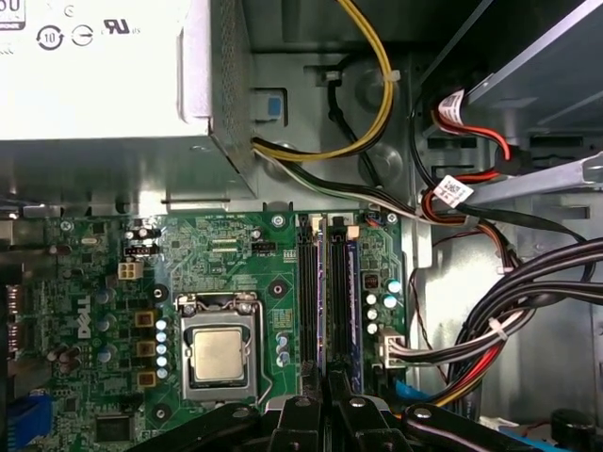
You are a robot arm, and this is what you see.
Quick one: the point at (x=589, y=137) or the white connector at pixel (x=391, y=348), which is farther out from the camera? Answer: It's the point at (x=589, y=137).
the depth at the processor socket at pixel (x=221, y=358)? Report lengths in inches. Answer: The depth is 9.0 in.
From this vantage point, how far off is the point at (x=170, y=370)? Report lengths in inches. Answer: Estimated at 9.1 in.
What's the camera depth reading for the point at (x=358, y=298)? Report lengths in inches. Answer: 8.2 in.
